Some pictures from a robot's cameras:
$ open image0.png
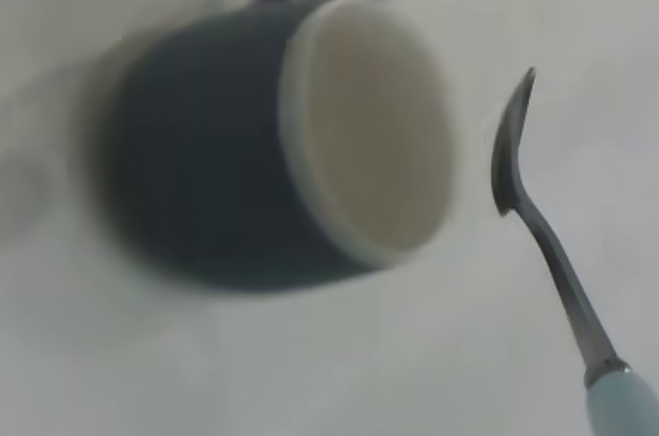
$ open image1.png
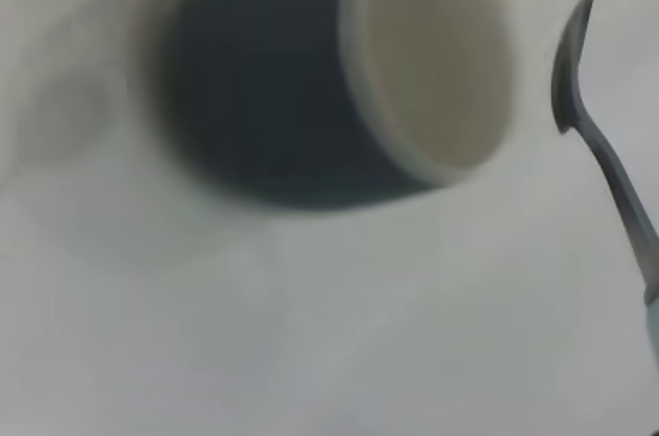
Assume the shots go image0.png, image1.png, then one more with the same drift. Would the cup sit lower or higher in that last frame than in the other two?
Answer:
higher
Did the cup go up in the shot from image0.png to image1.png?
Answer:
yes
